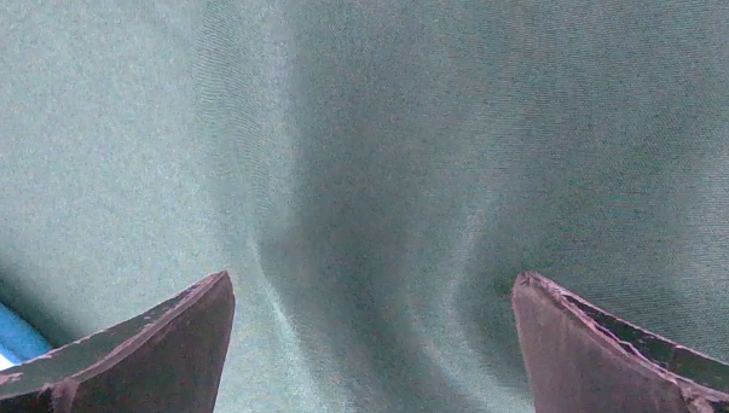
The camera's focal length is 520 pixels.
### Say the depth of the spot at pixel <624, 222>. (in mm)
134 mm

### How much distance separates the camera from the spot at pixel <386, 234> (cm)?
15.4 cm

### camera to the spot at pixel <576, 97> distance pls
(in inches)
5.2 in

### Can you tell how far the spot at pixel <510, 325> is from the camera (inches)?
5.8 in

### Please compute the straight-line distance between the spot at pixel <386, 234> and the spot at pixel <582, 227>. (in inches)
2.1 in

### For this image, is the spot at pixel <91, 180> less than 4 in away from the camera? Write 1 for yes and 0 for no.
0

